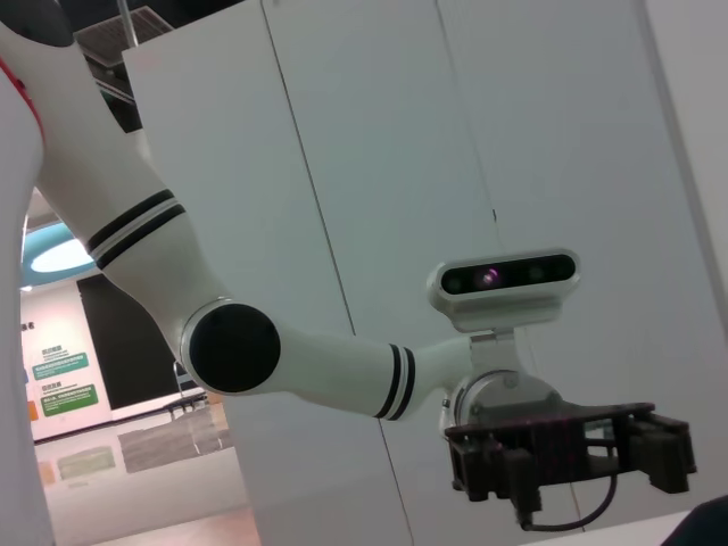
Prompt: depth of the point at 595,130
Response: I'd estimate 1646 mm.

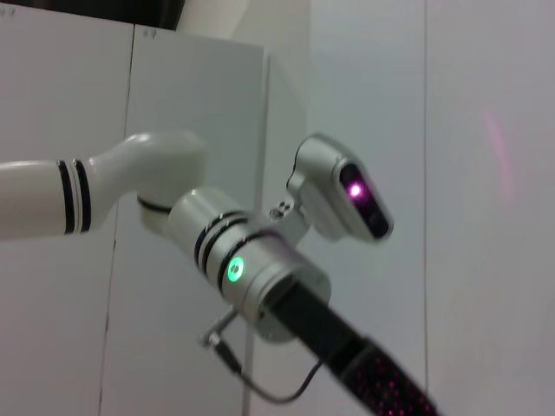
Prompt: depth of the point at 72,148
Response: I'd estimate 1123 mm.

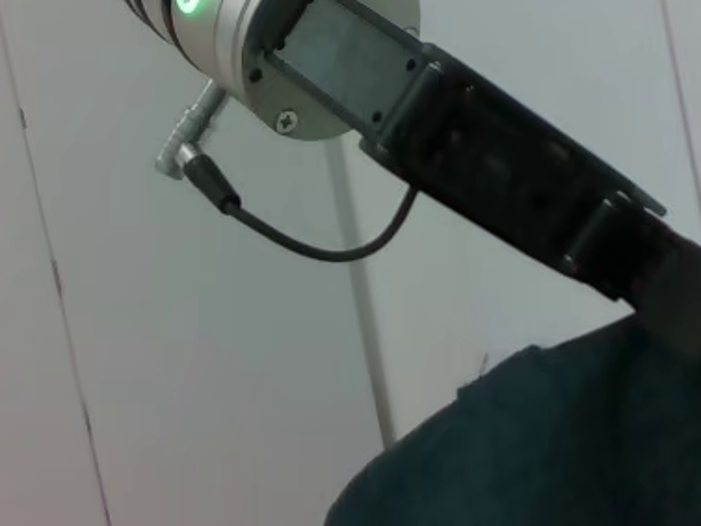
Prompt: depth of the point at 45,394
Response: I'd estimate 1639 mm.

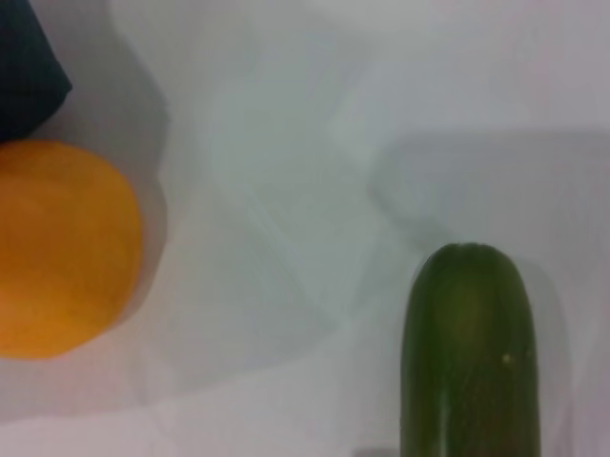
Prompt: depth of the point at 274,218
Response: I'd estimate 228 mm.

